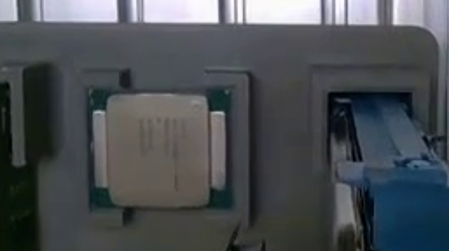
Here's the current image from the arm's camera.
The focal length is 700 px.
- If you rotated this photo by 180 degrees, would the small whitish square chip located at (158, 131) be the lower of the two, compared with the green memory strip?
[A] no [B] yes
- B
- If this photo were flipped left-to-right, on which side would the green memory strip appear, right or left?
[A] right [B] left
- A
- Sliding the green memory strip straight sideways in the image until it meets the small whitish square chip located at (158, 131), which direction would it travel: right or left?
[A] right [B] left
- A
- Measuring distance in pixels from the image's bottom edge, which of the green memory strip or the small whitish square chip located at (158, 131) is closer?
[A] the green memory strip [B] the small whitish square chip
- A
